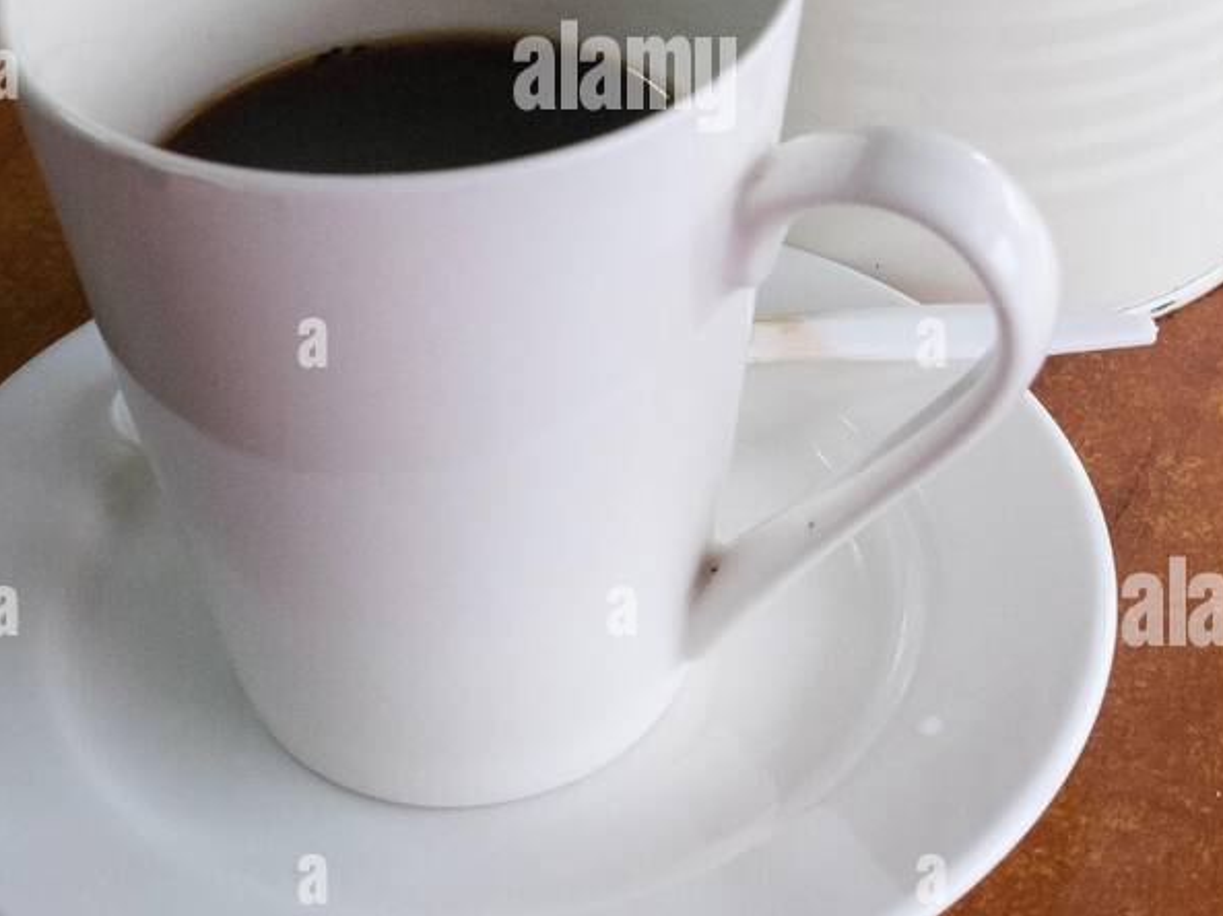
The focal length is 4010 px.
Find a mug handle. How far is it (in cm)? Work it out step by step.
Position in the image: (951, 415)
Endpoints: (700, 650), (957, 145)
Apparent size = sqrt((957 - 700)**2 + (650 - 145)**2) = 567 px
Actual size ~ 6.4 cm
Depth = focal length * actual size / apparent size = 4010 * 6.4 / 567 = 45.3 cm
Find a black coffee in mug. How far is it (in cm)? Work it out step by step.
Position in the image: (407, 108)
Endpoints: (166, 137), (652, 91)
Apparent size = sqrt((652 - 166)**2 + (137 - 91)**2) = 488 px
Actual size ~ 6.2 cm
Depth = focal length * actual size / apparent size = 4010 * 6.2 / 488 = 50.9 cm
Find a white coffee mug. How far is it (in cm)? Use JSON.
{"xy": [475, 310], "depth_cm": 43.5}
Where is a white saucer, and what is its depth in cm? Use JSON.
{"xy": [502, 900], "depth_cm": 46.2}
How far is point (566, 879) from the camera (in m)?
0.47
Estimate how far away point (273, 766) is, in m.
0.48
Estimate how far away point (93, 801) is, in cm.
47.4
